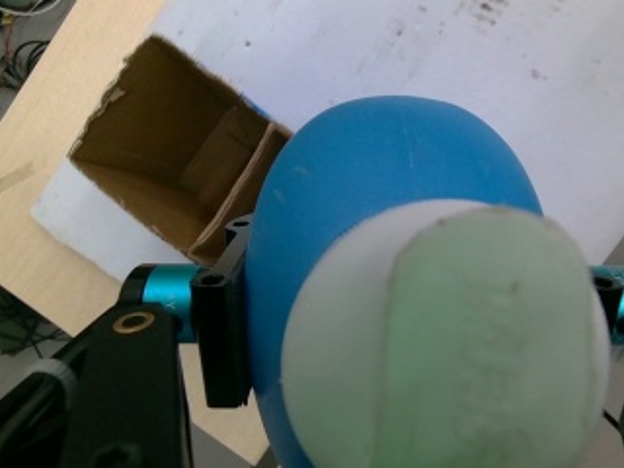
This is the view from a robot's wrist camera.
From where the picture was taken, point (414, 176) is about 0.075 m away.
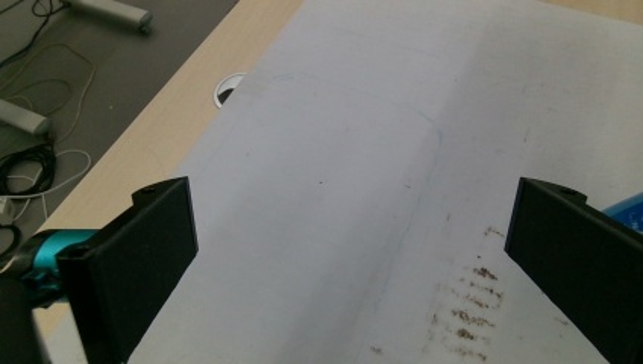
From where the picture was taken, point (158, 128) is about 0.339 m away.
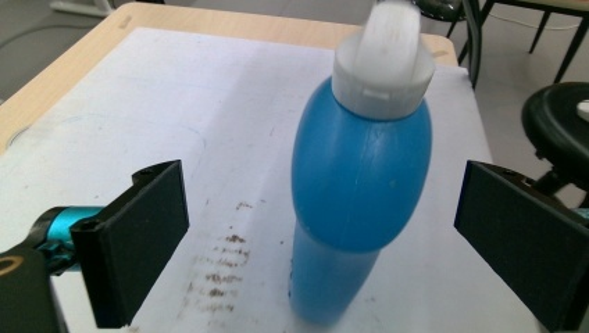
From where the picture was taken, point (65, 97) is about 0.364 m away.
